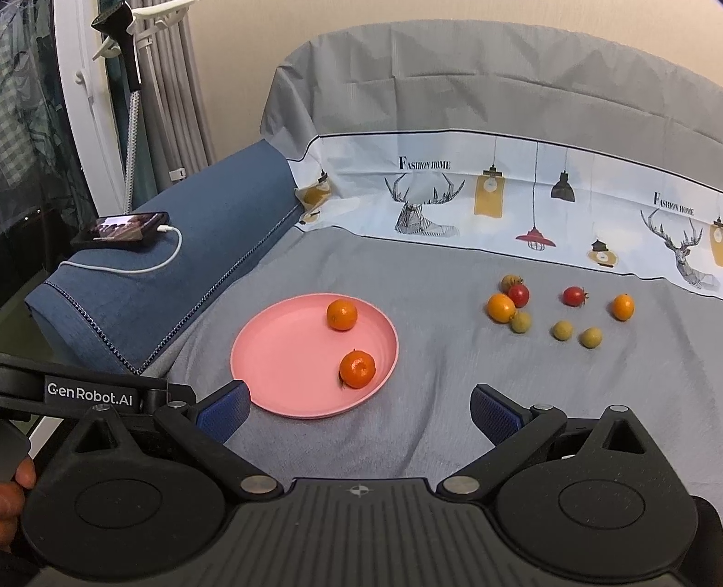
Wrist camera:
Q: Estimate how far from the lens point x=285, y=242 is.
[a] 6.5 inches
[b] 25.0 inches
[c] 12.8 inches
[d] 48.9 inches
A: [b]
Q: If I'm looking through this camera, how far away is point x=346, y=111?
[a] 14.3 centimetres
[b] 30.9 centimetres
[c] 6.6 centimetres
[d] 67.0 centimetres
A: [d]
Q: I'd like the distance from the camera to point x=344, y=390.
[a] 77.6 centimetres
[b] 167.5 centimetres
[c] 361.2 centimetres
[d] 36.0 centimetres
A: [d]
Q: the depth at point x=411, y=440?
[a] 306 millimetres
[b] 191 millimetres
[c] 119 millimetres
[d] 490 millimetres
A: [a]
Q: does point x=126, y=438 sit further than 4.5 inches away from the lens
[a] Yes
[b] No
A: [b]
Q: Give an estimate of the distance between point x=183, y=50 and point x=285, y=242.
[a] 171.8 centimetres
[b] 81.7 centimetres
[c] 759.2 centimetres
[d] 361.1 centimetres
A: [b]
